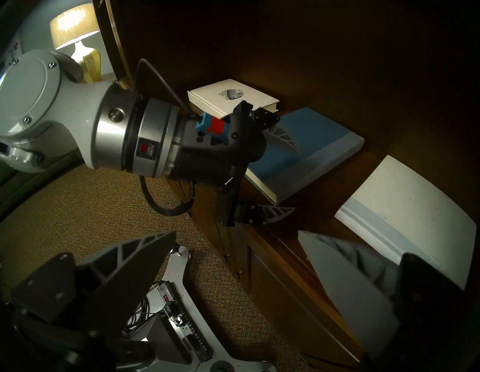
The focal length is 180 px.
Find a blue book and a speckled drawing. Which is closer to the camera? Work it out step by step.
Blue book: pixel (312, 144), depth: about 33.5 cm
Speckled drawing: pixel (230, 93), depth: about 50.7 cm
Depths: 33.5 < 50.7
Answer: blue book
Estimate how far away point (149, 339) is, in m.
0.58
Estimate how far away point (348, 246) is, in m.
0.08
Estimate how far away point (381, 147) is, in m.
0.33
